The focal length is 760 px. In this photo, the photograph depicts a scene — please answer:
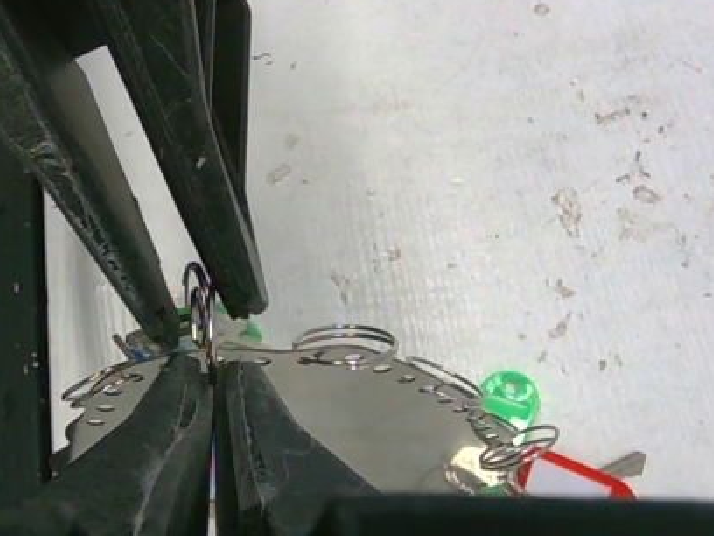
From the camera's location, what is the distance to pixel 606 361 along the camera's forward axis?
317 millimetres

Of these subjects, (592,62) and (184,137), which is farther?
(592,62)

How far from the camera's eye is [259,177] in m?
0.339

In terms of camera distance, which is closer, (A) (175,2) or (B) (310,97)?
(A) (175,2)

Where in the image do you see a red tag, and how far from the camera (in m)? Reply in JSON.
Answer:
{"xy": [560, 470], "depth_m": 0.302}

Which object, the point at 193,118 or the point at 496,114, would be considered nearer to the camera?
the point at 193,118

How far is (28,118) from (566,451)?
24.5cm

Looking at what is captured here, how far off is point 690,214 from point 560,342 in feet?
0.257

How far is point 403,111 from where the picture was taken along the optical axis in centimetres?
35.2

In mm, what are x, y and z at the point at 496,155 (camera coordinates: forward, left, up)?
(346, -58, 49)

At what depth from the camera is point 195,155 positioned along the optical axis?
12.9cm

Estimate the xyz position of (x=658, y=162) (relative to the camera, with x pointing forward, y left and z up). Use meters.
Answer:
(0.347, -0.125, 0.045)

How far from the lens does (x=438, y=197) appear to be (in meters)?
0.338

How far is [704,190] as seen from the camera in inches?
13.50

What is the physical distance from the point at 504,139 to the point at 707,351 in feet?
0.384

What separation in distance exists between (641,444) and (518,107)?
0.150 m

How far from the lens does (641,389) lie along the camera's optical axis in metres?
0.313

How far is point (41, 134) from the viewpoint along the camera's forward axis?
0.403 feet
